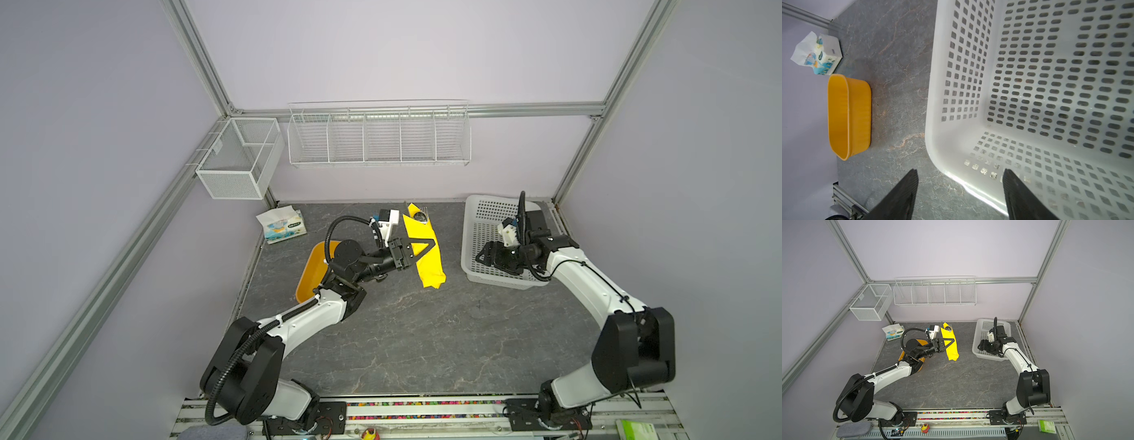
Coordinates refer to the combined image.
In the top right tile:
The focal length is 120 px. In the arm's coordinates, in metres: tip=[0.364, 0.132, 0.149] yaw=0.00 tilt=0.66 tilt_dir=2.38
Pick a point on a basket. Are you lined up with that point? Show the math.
Basket: at (934, 95)
Where the gripper would land if it went straight down: (991, 140)
Offset right in the image ≈ -0.048 m
Offset up in the image ≈ 0.060 m
Image right, in the arm's axes = (cos(yaw), sin(yaw)) = (cos(0.00), sin(0.00)) = (1.000, 0.000)
Image up, in the arm's axes = (-sin(yaw), cos(yaw)) = (0.000, 1.000)
Move = offset right · image right + offset up · image up = -0.048 · (1.000, 0.000) + 0.060 · (0.000, 1.000) = (-0.048, 0.060) m
Target = tip + move = (0.364, 0.132) + (-0.048, 0.060) = (0.316, 0.192) m
Distance to move = √((-0.048)² + 0.060²) = 0.077 m
Lined up (within 0.02 m)? 0.077 ≥ 0.02, so no
